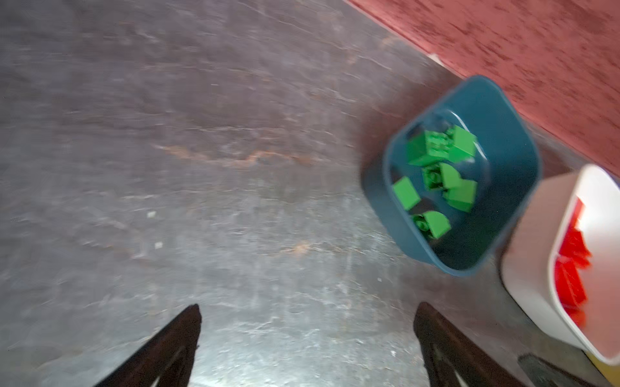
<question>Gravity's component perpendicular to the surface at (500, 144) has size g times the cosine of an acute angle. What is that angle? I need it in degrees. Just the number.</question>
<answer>84</answer>
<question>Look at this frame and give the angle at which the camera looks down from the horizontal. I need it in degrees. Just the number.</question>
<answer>70</answer>
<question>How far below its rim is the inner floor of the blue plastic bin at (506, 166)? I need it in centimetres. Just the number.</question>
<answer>6</answer>
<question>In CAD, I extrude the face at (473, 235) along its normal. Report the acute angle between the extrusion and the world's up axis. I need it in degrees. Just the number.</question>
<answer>84</answer>
